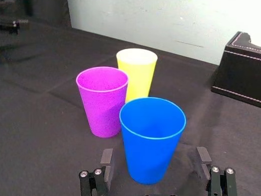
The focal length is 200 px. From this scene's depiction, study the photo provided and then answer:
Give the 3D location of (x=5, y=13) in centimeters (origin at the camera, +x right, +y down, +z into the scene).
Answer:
(-49.2, -33.2, 82.3)

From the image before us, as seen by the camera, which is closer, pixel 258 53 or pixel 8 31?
pixel 258 53

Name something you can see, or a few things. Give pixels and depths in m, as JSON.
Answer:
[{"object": "blue cup", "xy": [152, 139], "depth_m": 0.159}, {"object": "purple cup", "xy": [103, 102], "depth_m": 0.231}]

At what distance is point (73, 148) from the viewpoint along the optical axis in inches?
10.05

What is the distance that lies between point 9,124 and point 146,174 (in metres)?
0.21

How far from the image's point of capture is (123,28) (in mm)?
922

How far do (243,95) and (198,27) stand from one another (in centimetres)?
45.8

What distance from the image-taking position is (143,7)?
2.701 feet

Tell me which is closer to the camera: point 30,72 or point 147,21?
point 30,72

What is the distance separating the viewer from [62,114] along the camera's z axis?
1.025 ft

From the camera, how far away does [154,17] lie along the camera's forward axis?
0.81 meters

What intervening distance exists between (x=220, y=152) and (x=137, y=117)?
0.423ft

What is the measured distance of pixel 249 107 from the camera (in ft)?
1.14

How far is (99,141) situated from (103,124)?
0.089 feet

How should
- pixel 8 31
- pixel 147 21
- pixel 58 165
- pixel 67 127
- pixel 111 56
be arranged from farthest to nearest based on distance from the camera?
1. pixel 147 21
2. pixel 111 56
3. pixel 8 31
4. pixel 67 127
5. pixel 58 165

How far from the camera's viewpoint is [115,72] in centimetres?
27.2

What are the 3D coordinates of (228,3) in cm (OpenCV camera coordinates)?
(32.3, -31.3, 64.5)

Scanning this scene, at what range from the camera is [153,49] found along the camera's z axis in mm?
570
